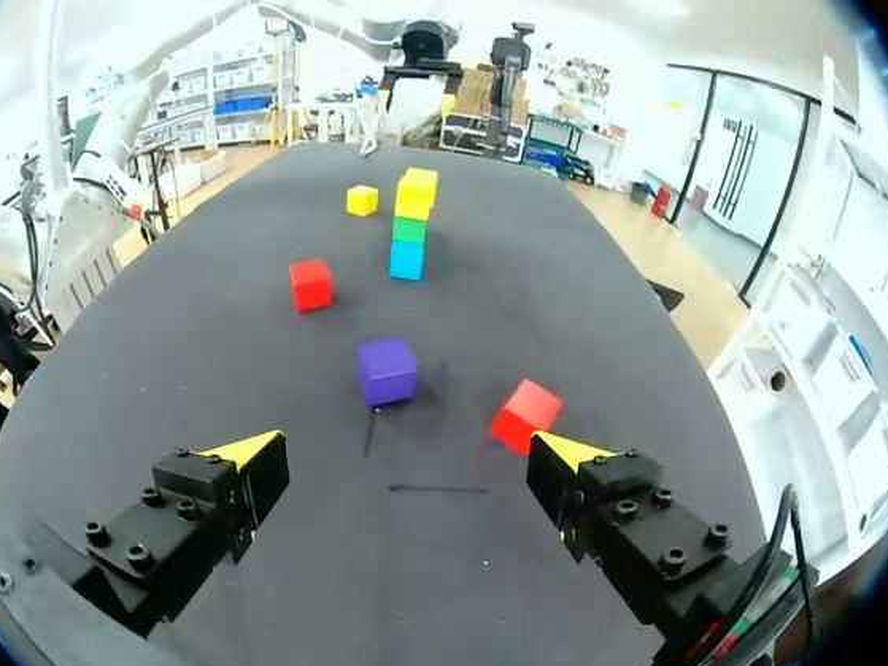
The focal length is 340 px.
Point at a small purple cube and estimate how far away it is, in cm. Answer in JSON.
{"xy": [386, 363], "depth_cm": 20.0}
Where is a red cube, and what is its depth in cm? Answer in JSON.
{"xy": [531, 409], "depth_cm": 18.3}
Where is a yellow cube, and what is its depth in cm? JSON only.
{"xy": [362, 199], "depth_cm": 41.1}
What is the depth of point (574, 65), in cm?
300.9
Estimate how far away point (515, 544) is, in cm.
14.5
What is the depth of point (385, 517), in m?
0.15
